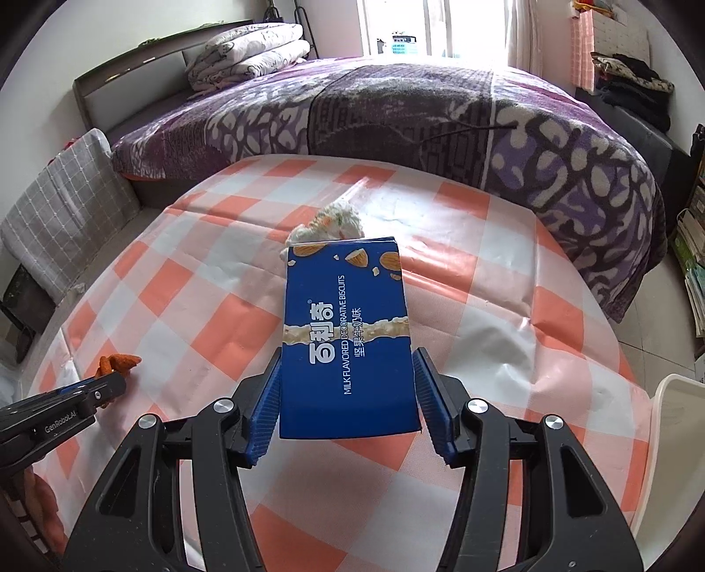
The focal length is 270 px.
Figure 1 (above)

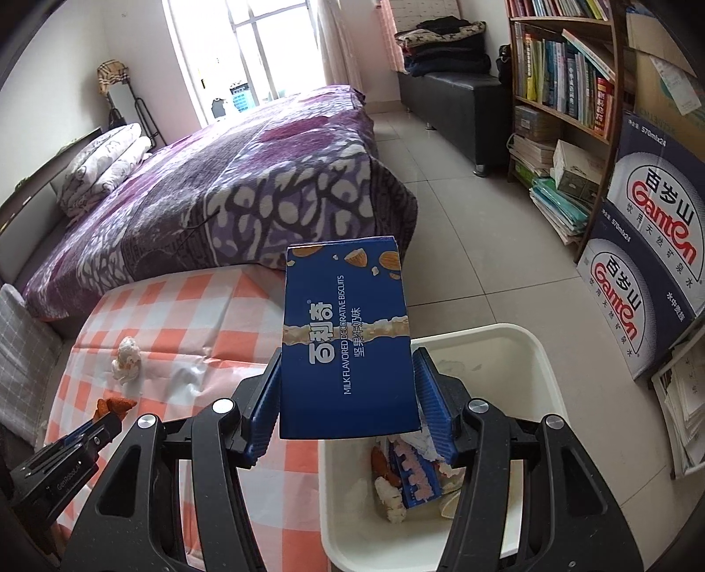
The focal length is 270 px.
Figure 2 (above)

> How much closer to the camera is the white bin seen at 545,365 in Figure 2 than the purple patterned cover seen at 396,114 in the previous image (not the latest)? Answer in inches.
3.6
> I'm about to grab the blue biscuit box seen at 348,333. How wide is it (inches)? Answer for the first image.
2.0
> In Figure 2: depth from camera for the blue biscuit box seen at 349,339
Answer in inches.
4.2
